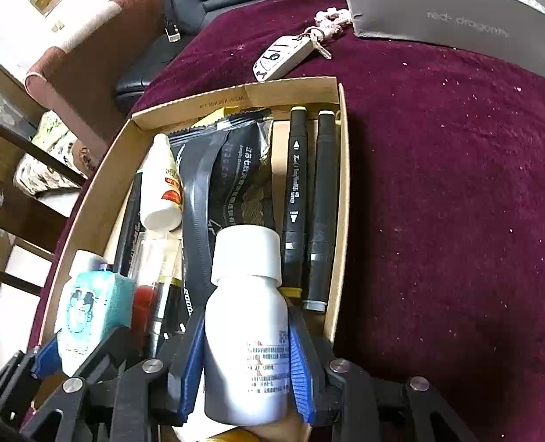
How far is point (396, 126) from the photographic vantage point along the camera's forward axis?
0.184 metres

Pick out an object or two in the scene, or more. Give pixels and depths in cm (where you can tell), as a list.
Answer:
- key fob (284, 57): 24.1 cm
- white bottle (247, 293): 9.9 cm
- maroon cloth (455, 223): 14.0 cm
- grey carton (455, 22)

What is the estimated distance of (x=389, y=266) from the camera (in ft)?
0.464

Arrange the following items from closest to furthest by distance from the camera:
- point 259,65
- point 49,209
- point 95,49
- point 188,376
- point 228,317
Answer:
point 188,376 < point 228,317 < point 259,65 < point 49,209 < point 95,49

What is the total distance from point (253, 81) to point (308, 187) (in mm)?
159

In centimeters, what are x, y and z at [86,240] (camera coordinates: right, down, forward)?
(-15.7, 1.3, 19.0)

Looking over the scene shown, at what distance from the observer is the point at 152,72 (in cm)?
93.9

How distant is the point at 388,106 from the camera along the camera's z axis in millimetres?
195

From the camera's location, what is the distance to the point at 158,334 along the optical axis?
13.6 centimetres

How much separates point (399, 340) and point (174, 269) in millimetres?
146

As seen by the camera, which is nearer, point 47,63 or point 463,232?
point 463,232

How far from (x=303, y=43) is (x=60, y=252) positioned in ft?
1.119

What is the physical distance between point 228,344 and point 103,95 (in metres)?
1.279

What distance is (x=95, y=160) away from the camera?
1.146 m

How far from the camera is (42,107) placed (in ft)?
6.167

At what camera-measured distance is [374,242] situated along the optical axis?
0.150 m

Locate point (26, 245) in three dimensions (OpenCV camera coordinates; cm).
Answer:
(-126.6, 8.6, 97.0)

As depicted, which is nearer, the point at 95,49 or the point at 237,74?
the point at 237,74
